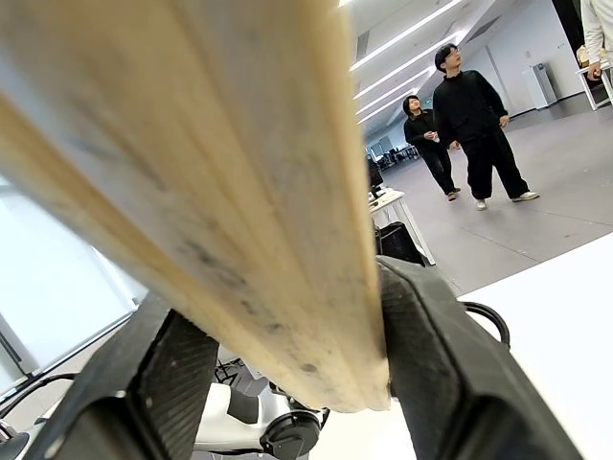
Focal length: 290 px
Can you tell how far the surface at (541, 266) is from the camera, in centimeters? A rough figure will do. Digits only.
62

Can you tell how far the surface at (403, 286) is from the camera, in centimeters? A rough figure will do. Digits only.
7

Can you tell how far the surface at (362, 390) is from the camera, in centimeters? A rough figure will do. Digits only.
10

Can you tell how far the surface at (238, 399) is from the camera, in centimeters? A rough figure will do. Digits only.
33

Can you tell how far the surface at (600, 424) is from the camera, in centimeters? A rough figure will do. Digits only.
31

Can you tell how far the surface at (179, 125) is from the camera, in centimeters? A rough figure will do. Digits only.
3

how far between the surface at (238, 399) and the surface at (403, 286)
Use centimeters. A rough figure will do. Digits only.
32

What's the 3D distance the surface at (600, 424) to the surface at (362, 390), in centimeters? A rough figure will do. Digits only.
41

